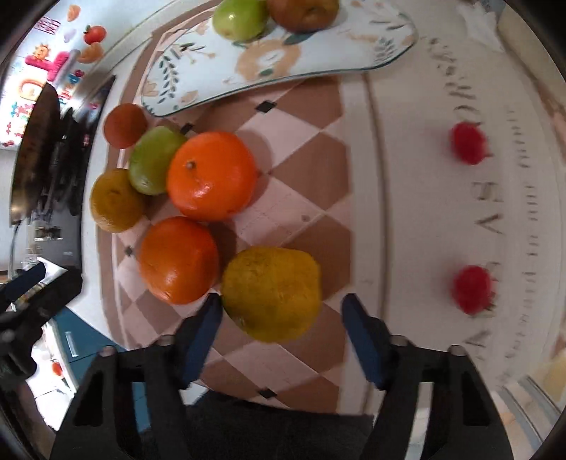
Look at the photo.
Before I do anything, I need to know how wide the yellow fruit @ column 270, row 286 is. Give it in centimetres. Answer in JSON.
Answer: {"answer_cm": 5.1}
Let me check the distance from the yellow fruit @ column 270, row 286 to the oval floral plate @ column 203, row 67. Give it in centimetres. Answer in JSON.
Answer: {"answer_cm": 22.7}
Which is farther away in this picture, the oval floral plate @ column 203, row 67 or the yellow fruit @ column 270, row 286? Answer in JSON.
Answer: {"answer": "oval floral plate"}
